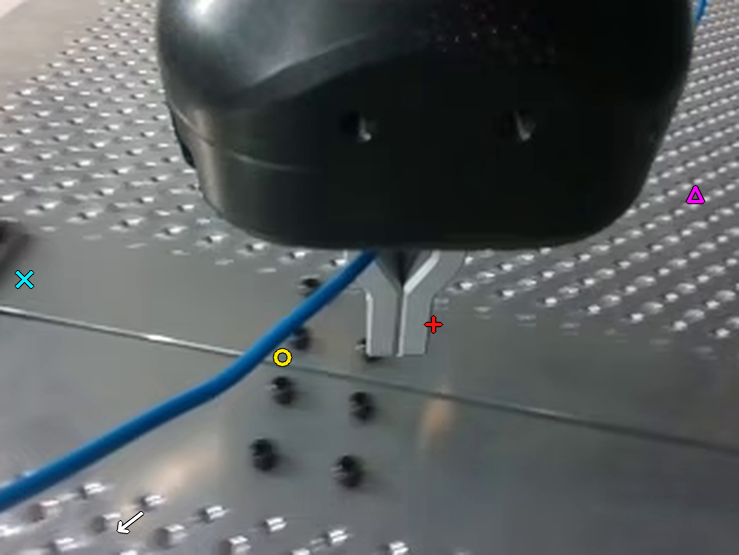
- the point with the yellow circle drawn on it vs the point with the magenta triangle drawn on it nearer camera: the point with the yellow circle drawn on it
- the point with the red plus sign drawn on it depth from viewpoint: 31.2 cm
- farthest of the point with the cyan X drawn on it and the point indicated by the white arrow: the point with the cyan X drawn on it
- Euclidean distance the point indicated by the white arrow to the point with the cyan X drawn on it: 12.8 cm
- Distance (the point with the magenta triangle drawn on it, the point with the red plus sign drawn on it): 21.5 cm
